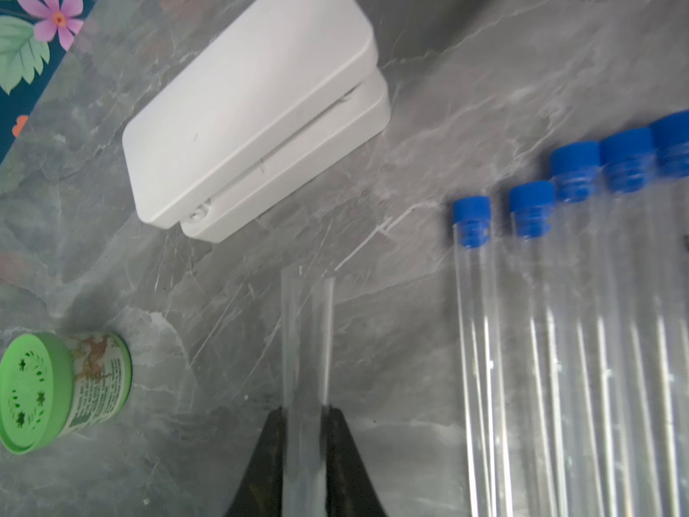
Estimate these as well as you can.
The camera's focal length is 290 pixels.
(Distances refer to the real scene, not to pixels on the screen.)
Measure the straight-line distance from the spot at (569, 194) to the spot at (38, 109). Roughly 491 millimetres
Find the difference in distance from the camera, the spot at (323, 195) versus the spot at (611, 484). Roughly 52 millimetres
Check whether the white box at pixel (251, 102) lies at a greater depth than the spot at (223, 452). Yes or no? No
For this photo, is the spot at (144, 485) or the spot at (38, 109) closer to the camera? The spot at (144, 485)
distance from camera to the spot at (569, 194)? Roughly 133 millimetres
